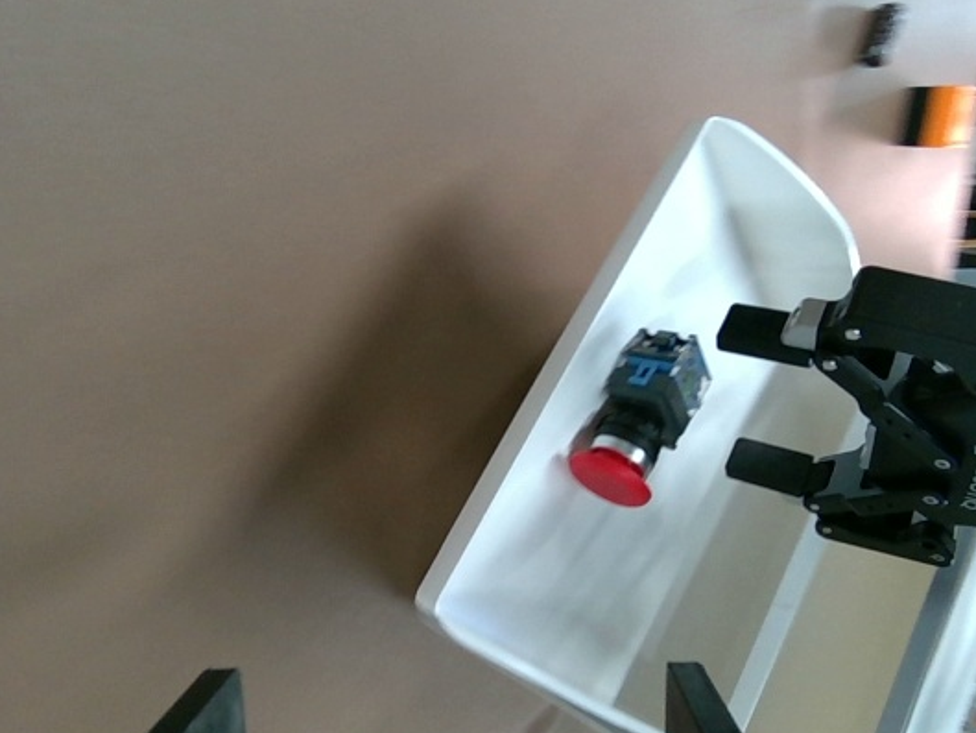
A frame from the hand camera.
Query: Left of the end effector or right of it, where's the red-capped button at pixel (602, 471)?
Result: Right
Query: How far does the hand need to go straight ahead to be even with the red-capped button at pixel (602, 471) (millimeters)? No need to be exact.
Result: Approximately 147 mm
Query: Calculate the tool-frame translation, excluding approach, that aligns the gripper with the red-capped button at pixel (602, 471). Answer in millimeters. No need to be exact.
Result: Right: 52 mm; up: 23 mm
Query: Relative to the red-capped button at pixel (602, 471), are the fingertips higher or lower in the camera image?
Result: Lower
